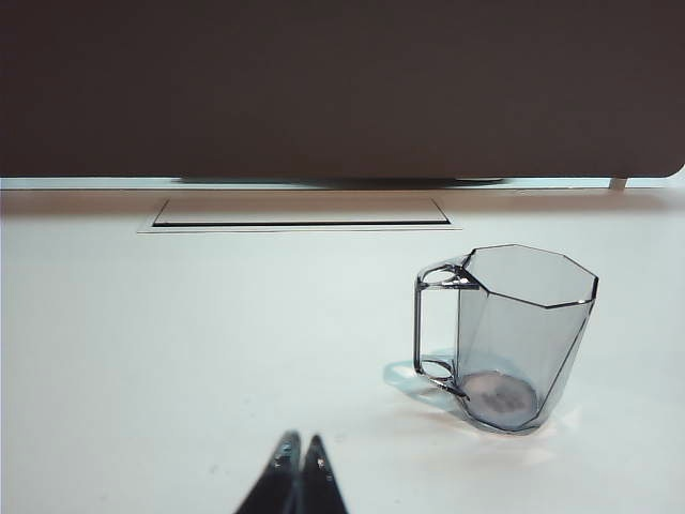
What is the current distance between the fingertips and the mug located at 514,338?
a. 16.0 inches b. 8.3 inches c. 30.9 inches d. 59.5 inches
b.

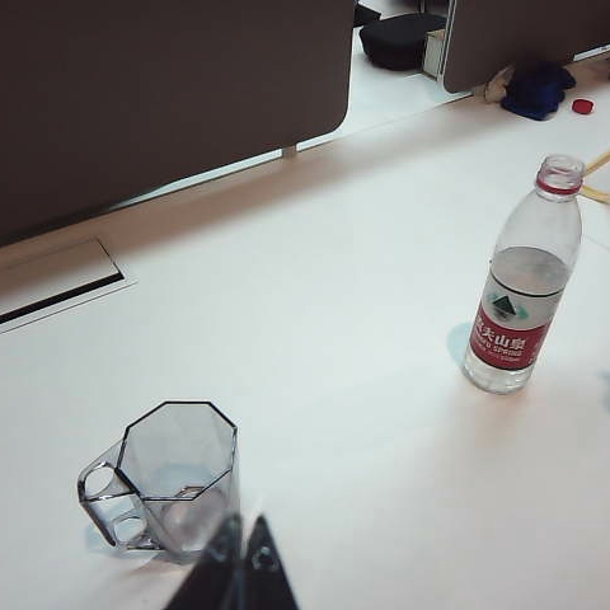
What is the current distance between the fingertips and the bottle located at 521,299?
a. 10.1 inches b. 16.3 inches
b.

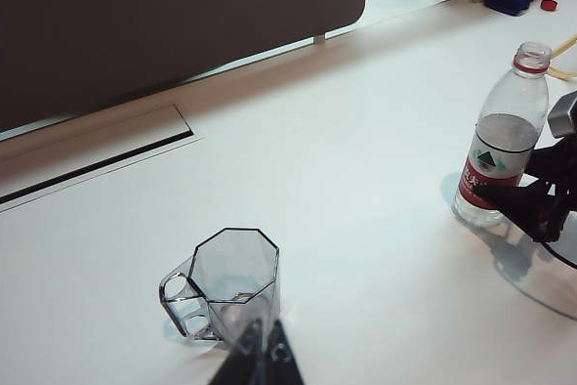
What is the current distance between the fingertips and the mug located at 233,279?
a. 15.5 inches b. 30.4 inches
a.

